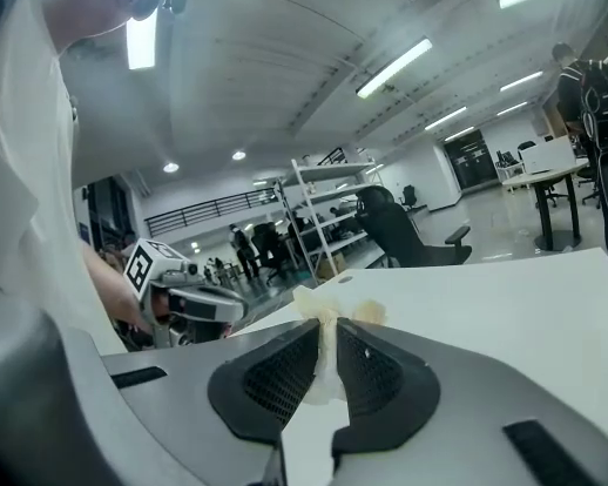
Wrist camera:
range to the surface at <429, 92> = 7.6 feet
the surface at <259, 100> z distance from camera = 7.1 feet
depth at the surface at <389, 251> = 3.7 feet
farther from camera (the surface at <352, 100> vs the surface at <306, 142>) = The surface at <306, 142>
the surface at <431, 83> vs the surface at <477, 344> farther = The surface at <431, 83>
the surface at <352, 100>–the surface at <429, 92> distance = 5.5 feet
